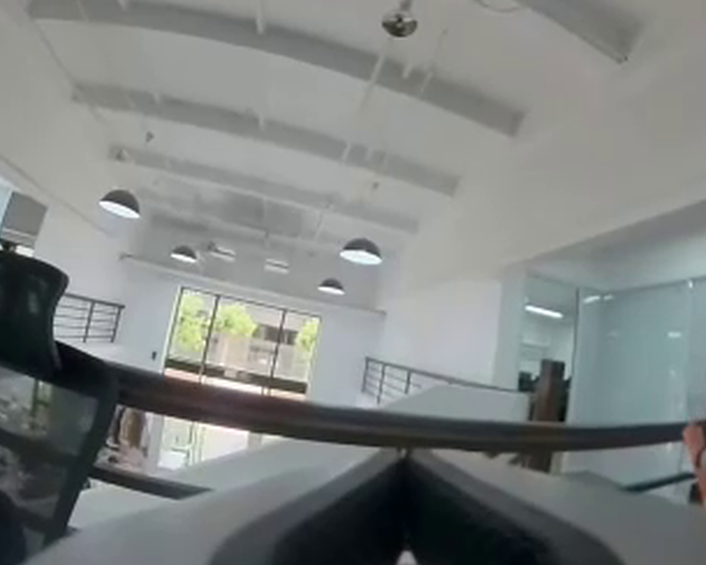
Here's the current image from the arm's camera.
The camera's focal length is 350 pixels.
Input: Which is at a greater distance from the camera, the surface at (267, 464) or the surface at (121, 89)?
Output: the surface at (121, 89)
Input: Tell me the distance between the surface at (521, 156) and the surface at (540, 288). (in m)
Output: about 1.72 m
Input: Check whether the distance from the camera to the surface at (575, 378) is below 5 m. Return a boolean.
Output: true
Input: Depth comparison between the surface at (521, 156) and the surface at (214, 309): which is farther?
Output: the surface at (214, 309)
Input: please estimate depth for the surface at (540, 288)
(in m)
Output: about 4.07 m
